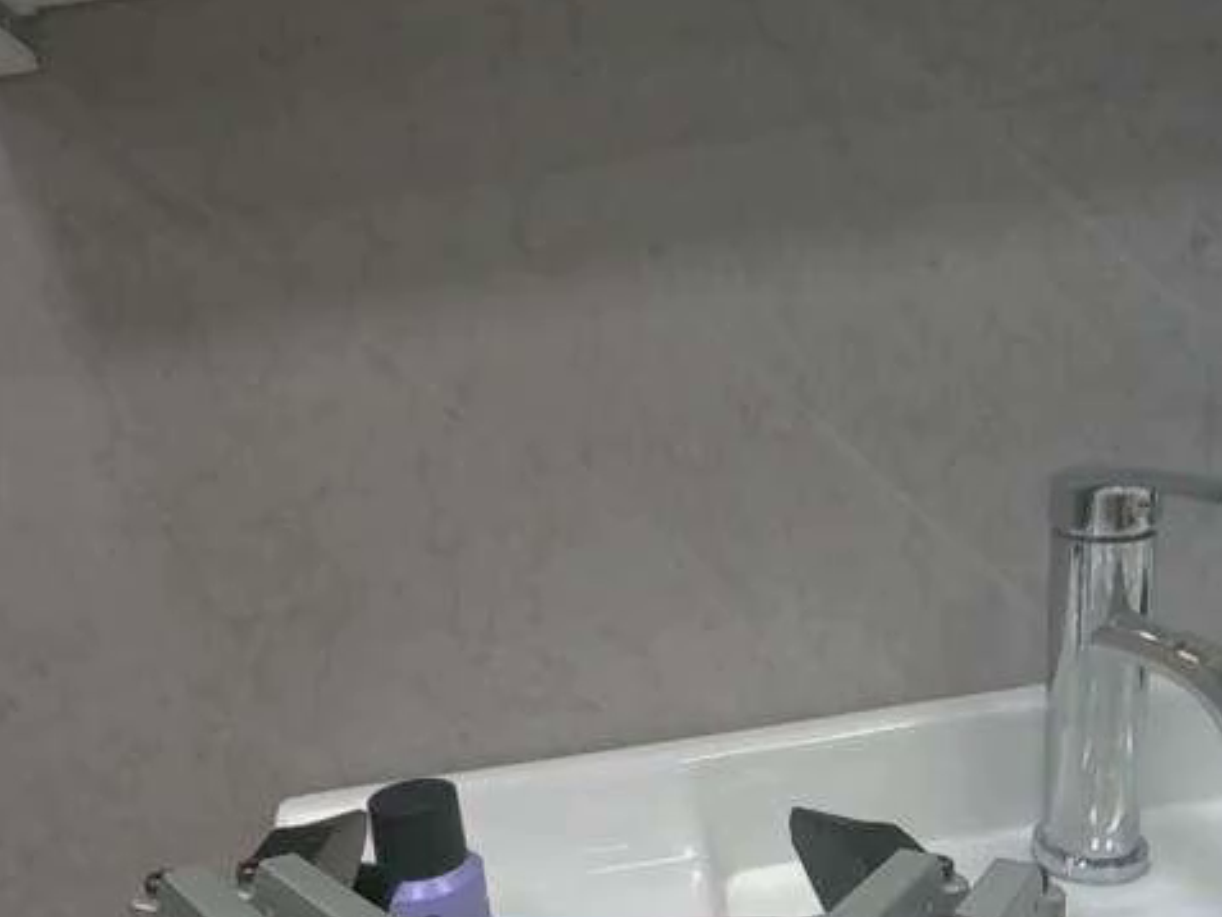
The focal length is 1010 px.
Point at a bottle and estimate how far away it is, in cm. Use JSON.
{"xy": [431, 851], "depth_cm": 35.7}
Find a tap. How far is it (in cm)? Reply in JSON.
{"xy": [1110, 680], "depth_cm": 44.7}
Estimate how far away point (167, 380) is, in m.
0.492
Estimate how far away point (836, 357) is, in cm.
49.9
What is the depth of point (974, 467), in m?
0.513
